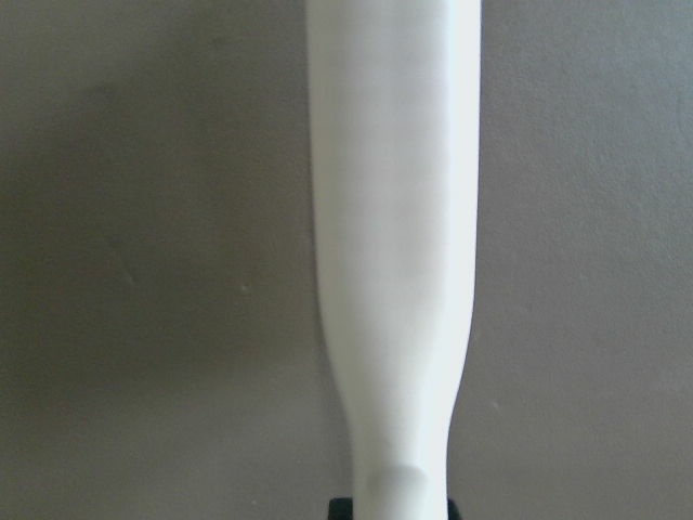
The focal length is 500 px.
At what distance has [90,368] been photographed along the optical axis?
203 mm

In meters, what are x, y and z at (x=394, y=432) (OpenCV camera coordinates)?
(0.010, 0.038, 0.108)

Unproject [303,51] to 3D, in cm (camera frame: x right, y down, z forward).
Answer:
(-1.6, -7.6, 18.3)

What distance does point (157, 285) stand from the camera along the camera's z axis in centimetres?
19.8

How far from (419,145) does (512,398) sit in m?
0.13

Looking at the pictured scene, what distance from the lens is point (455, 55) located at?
0.11 metres

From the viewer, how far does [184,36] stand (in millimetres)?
184

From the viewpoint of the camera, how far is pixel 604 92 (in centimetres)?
18.4

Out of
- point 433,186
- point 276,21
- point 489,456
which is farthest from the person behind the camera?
point 489,456

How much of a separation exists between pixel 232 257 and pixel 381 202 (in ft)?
0.34

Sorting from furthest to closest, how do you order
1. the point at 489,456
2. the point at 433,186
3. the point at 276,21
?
the point at 489,456, the point at 276,21, the point at 433,186

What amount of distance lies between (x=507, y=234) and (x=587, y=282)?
37 millimetres

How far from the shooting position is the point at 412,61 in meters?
0.11

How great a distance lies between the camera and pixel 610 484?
20.6cm

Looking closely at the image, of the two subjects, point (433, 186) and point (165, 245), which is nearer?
point (433, 186)

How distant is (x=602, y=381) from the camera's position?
20.0cm

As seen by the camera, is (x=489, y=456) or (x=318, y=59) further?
(x=489, y=456)

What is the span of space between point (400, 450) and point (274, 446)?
0.369 feet

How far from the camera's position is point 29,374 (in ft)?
0.67

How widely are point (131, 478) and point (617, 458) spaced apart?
0.661 feet

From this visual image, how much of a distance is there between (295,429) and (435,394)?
4.38 inches

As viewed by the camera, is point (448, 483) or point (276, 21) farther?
point (448, 483)

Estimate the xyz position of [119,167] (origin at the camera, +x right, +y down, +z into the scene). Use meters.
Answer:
(-0.087, -0.035, 0.191)
